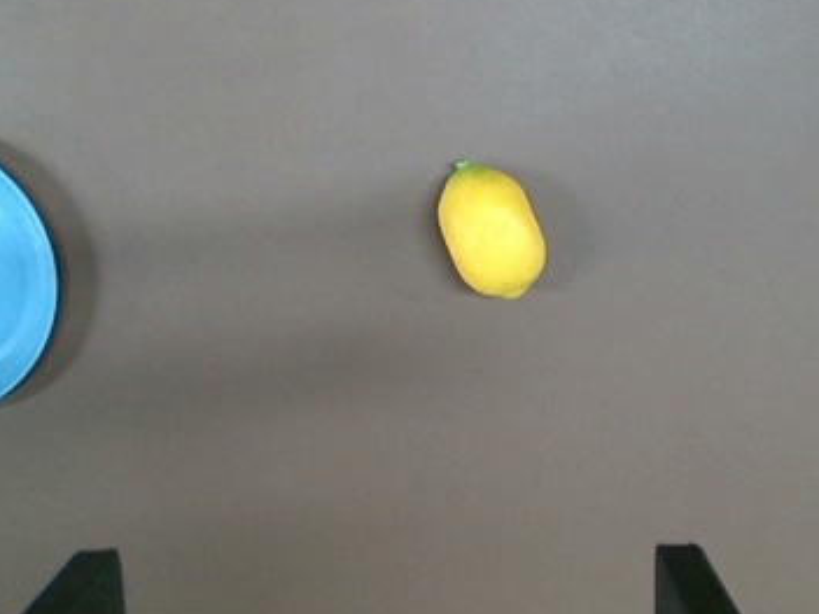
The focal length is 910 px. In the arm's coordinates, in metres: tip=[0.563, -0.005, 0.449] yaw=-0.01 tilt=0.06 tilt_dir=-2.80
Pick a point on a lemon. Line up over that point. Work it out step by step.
Lemon: at (488, 227)
Where the gripper would land: (464, 238)
Gap right in the picture: about 0.015 m
Gap up in the picture: about 0.007 m
Picture right, in the arm's axes = (cos(yaw), sin(yaw)) = (cos(-0.01), sin(-0.01)) = (1.000, -0.010)
Picture up, in the arm's axes = (-sin(yaw), cos(yaw)) = (0.010, 1.000)
Move = gap right * picture right + gap up * picture up = 0.015 * (1.000, -0.010) + 0.007 * (0.010, 1.000) = (0.015, 0.007) m
New position = tip + move = (0.563, -0.005) + (0.015, 0.007) = (0.578, 0.002) m
Length of the move = sqrt(0.015^2 + 0.007^2) = 0.017 m
Lined up before moving (within 0.02 m)? 0.017 < 0.02, so yes
